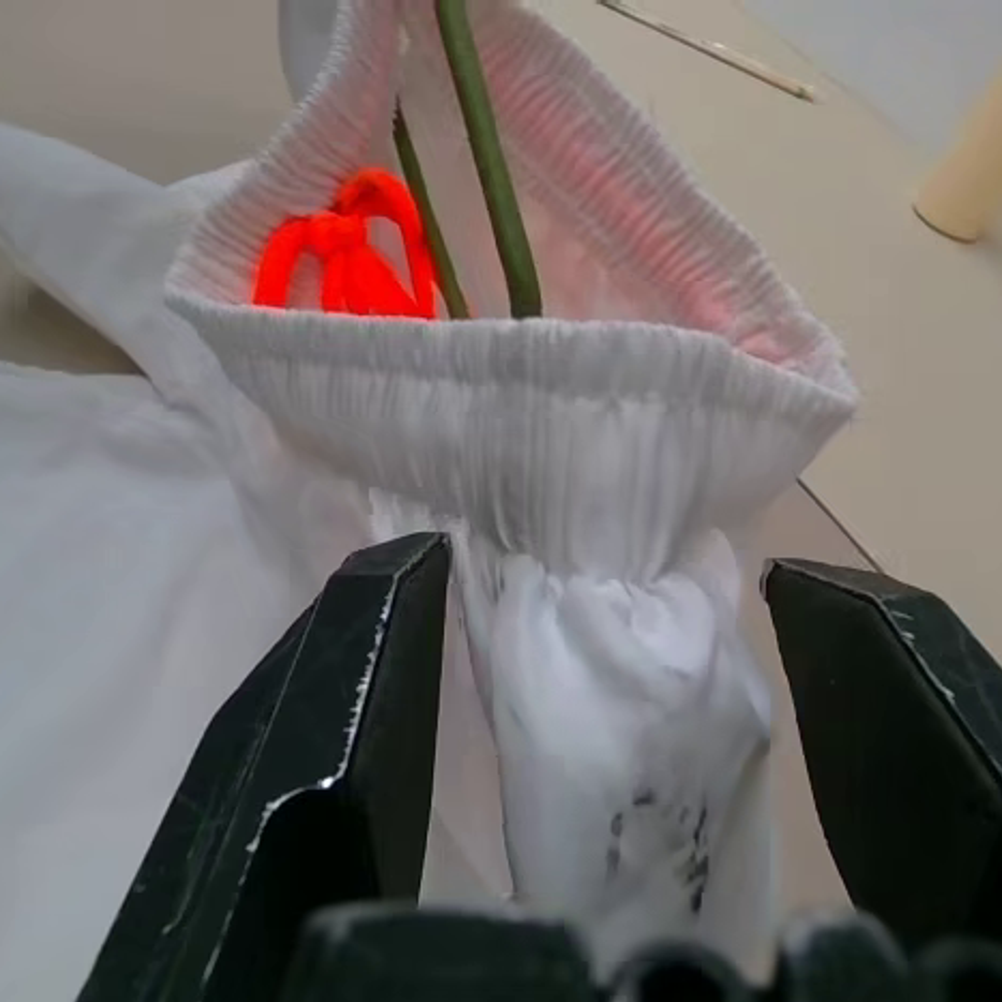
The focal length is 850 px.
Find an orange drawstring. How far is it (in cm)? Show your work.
Pixel: (361, 284)
Edges: (270, 236), (426, 246)
Size in the image = sqrt((426 - 270)**2 + (246 - 236)**2) = 156 px
Real size ~ 2.5 cm
Depth = focal length * real size / size in the image = 850 * 2.5 / 156 = 13.6 cm
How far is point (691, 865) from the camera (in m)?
0.085
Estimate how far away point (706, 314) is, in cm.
14.2
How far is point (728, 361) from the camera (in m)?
0.090
